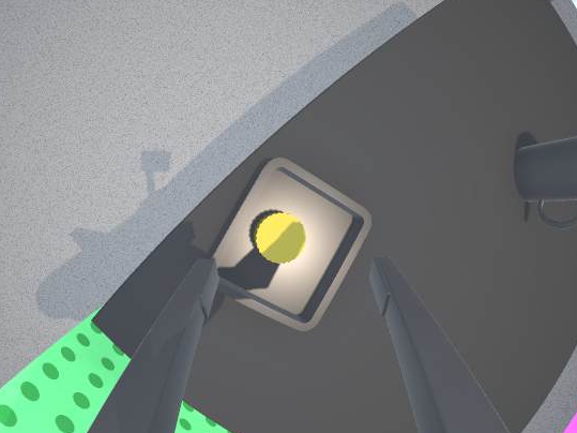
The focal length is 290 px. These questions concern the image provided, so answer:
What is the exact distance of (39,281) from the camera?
86.9cm

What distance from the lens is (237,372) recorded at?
24.5 cm

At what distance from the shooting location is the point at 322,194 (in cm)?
24.4

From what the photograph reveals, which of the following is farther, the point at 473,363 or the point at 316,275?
the point at 473,363

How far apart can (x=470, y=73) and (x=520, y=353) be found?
0.43m

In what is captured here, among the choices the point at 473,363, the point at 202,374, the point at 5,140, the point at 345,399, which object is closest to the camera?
the point at 202,374

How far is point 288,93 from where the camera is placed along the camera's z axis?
1054 millimetres

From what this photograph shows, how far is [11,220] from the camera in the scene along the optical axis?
2.742 feet

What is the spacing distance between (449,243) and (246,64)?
101.4cm

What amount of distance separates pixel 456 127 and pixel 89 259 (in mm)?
1164

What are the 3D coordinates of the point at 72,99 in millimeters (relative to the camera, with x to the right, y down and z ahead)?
(-868, -457, 883)

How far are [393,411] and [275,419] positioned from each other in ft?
0.46

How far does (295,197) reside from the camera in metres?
0.25

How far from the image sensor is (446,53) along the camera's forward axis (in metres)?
0.29

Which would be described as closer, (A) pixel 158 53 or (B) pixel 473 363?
(B) pixel 473 363

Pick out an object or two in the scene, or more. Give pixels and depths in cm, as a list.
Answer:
- tray (320, 259): 25.4 cm
- cap (279, 237): 22.6 cm
- mug (560, 175): 23.6 cm

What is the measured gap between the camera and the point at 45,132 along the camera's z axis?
0.86 meters

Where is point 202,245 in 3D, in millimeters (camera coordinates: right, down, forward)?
(-72, 25, 238)
